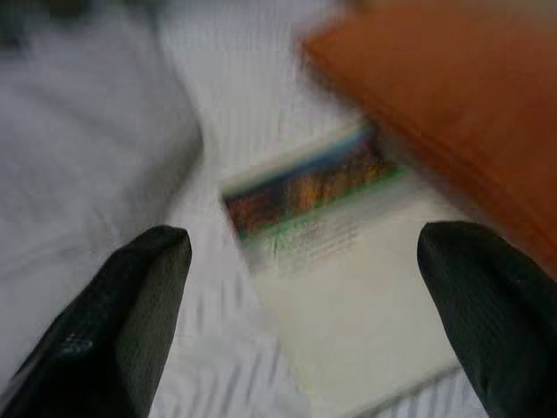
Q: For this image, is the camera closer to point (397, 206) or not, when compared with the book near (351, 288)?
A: no
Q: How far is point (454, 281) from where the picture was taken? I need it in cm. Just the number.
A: 8.2
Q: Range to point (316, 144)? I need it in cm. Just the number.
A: 44.4
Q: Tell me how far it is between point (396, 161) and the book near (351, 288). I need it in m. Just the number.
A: 0.164
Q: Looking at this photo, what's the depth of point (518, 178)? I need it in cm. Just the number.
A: 26.0
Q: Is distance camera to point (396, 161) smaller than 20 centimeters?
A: no
